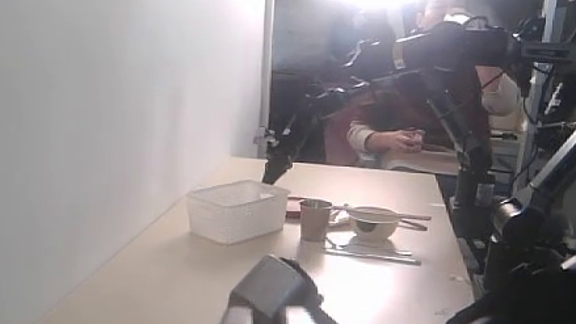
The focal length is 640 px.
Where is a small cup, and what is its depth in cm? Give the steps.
Pixel: (315, 210)
Opposite edges: (316, 200), (316, 240)
Apparent span = 240 - 200 = 40 px
Actual span ~ 7.7 cm
Depth = focal length * actual span / apparent span = 640 * 7.7 / 40 = 123.2 cm
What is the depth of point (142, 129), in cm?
120.6
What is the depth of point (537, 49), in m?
0.979
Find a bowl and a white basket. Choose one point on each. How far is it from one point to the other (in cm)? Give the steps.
Bowl: pixel (373, 223), depth ~ 122.9 cm
White basket: pixel (251, 200), depth ~ 126.7 cm
Difference across the image ~ 23.8 cm
Depth difference = 126.7 - 122.9 = 3.8 cm
Straight-line distance = sqrt(difference across the image**2 + depth difference**2) = sqrt(23.8**2 + 3.8**2) = 24.1 cm
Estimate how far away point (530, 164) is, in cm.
123.3
